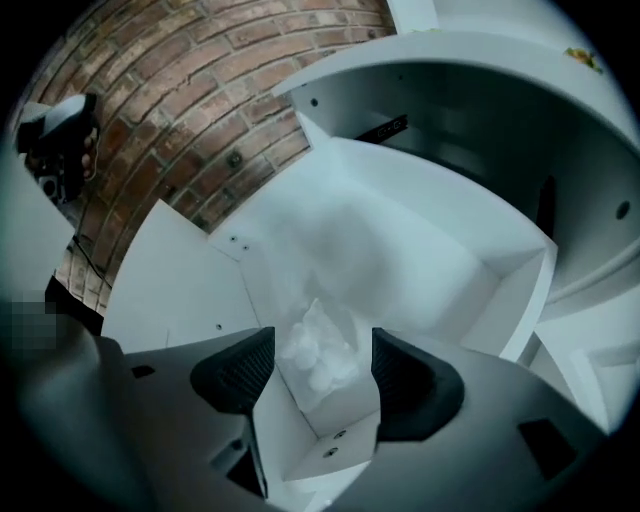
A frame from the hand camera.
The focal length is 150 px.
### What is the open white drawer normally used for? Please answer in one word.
Storage

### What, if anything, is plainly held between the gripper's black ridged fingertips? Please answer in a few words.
A crumpled, translucent white item

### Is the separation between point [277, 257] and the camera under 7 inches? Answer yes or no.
No.

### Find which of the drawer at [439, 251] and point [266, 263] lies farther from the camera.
point [266, 263]

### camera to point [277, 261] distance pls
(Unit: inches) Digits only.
9.9

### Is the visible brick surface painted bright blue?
No, the bricks are reddish-brown.

